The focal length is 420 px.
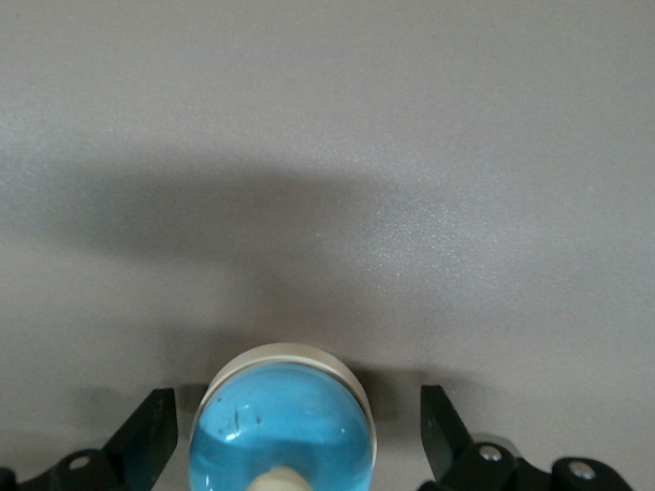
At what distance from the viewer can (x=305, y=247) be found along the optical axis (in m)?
0.148

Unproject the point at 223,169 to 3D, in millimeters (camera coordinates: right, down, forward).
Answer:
(-36, -26, 145)

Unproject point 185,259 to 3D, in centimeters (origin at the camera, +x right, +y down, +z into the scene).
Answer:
(-5.0, 0.5, 14.7)

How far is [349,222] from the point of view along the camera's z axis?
5.81 inches

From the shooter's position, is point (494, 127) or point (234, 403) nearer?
point (234, 403)

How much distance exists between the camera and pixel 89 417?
0.490ft

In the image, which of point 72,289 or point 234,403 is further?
point 72,289

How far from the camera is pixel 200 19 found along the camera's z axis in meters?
0.141

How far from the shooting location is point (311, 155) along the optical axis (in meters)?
0.146

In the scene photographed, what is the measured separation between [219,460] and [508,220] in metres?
0.124

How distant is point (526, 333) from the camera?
15.3cm

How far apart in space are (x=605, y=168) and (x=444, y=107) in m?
0.063

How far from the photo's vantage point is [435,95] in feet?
0.477

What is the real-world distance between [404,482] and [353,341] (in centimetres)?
5.8

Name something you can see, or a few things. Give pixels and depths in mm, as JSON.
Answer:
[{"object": "blue bell", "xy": [281, 435], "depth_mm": 119}]

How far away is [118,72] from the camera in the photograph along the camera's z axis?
141 mm

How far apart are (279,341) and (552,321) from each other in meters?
0.101
